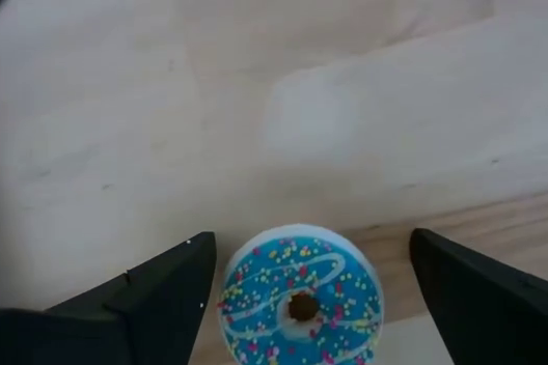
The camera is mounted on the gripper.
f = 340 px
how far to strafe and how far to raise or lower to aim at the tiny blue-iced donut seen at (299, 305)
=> left by 0.7 centimetres and down by 0.1 centimetres
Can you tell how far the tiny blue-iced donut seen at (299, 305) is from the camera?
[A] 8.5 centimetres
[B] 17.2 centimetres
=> [A] 8.5 centimetres
